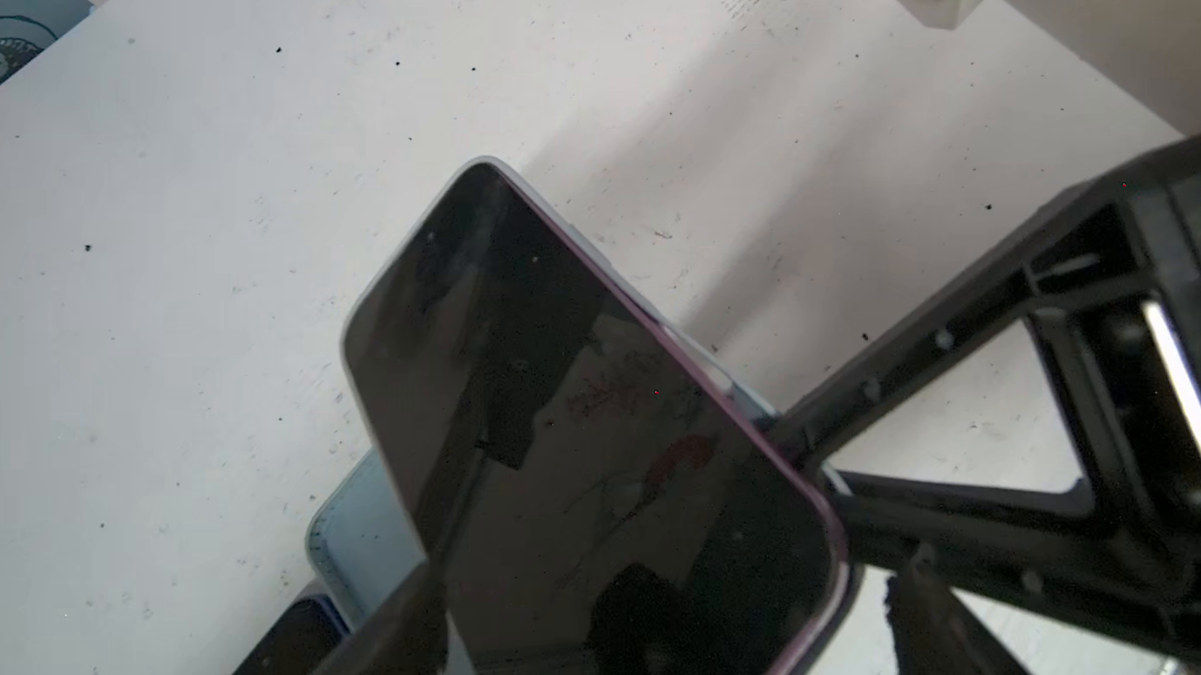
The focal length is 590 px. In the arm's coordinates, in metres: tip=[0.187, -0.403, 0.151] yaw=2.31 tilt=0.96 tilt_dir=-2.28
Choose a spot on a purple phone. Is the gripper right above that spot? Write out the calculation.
Purple phone: pixel (634, 543)
Where the gripper would land: (676, 591)
Offset right in the picture ≈ -0.008 m
Offset up in the picture ≈ 0.007 m
Picture right, in the arm's axes = (cos(yaw), sin(yaw)) = (cos(2.31), sin(2.31)) = (-0.674, 0.739)
Picture up, in the arm's axes = (-sin(yaw), cos(yaw)) = (-0.739, -0.674)
Move = offset right × picture right + offset up × picture up = -0.008 × (-0.674, 0.739) + 0.007 × (-0.739, -0.674) = (0.000, -0.011) m
New position = tip + move = (0.187, -0.403) + (0.000, -0.011) = (0.187, -0.414) m
Length of the move = √(0.000² + (-0.011)²) = 0.011 m
Lined up (within 0.02 m)? 0.011 < 0.02, so yes
